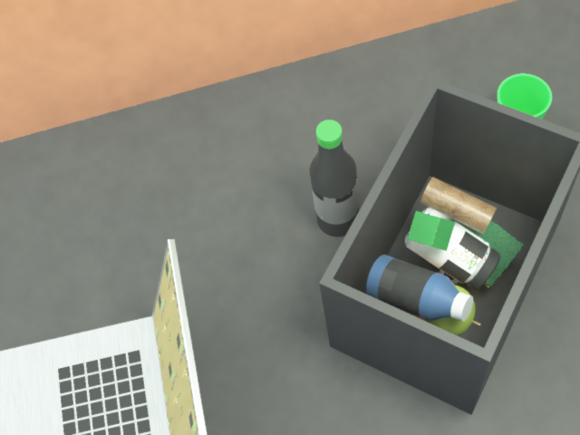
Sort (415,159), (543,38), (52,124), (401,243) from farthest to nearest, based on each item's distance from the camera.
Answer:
(52,124) → (543,38) → (401,243) → (415,159)

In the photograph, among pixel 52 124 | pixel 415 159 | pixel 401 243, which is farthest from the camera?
pixel 52 124

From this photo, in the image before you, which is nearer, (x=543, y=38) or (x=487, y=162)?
(x=487, y=162)

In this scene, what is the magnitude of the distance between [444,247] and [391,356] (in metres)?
0.15

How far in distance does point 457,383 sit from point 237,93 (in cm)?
57.7

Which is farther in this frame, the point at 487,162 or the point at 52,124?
the point at 52,124

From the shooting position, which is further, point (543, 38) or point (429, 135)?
point (543, 38)

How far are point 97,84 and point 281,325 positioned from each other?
0.56 meters

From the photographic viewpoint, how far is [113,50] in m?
1.44

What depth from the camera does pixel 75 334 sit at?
121.5 centimetres

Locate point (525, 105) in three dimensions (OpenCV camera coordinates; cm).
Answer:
(33.7, -16.0, 128.9)

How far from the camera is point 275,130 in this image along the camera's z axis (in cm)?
134.6

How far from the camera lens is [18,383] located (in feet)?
3.91

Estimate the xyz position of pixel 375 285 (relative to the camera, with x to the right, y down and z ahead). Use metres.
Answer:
(0.098, 0.079, 1.033)

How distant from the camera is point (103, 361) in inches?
46.99

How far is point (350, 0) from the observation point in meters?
1.48

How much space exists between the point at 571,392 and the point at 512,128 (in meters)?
0.34

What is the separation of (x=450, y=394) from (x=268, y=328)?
25.8 cm

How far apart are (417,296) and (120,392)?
0.42m

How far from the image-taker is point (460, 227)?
110.8 cm

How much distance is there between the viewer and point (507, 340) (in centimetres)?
116.8

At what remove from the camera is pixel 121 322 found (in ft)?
4.04

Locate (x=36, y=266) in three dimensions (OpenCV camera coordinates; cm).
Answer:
(-36.1, 7.0, 128.0)
